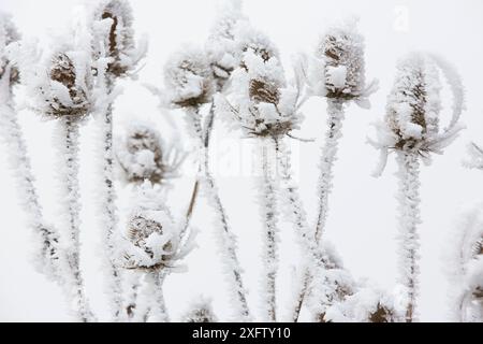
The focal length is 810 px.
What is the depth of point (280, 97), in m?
0.56
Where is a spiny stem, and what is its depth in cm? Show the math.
Location: (221, 216)
Edge pixels: (191, 109), (247, 319)
Apparent span = √((247 − 191)² + (319 − 109)²) = 217 px
True span ≈ 16.3 cm
Distance from the camera = focal length × true span ÷ apparent span = 810 × 16.3 ÷ 217 = 60.8 cm
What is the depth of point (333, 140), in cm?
61.4
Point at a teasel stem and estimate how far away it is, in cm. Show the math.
Location: (111, 205)
Edge pixels: (106, 76), (115, 319)
Apparent span = √((115 − 106)² + (319 − 76)²) = 243 px
True span ≈ 17.9 cm
Distance from the camera = focal length × true span ÷ apparent span = 810 × 17.9 ÷ 243 = 59.7 cm
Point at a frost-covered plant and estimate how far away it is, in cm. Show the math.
Location: (69, 113)
Edge pixels: (60, 42), (82, 319)
Apparent span = √((82 − 60)² + (319 − 42)²) = 278 px
True span ≈ 19.7 cm
Distance from the camera = focal length × true span ÷ apparent span = 810 × 19.7 ÷ 278 = 57.4 cm
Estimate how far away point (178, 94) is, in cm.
64.7
